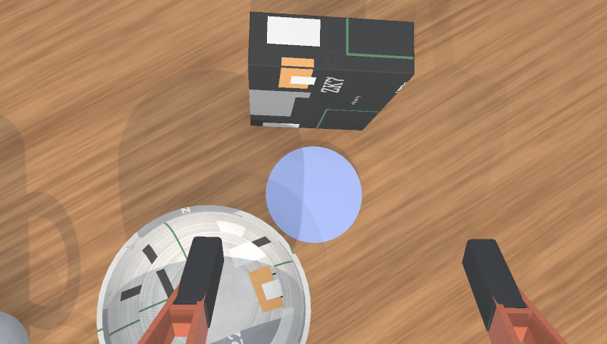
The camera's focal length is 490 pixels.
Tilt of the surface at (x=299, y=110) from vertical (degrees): 0
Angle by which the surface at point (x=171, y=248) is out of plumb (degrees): 45
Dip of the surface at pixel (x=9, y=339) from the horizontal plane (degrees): 85
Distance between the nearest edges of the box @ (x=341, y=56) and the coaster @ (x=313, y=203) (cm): 2
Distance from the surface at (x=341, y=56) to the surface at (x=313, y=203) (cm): 17
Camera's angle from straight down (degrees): 10
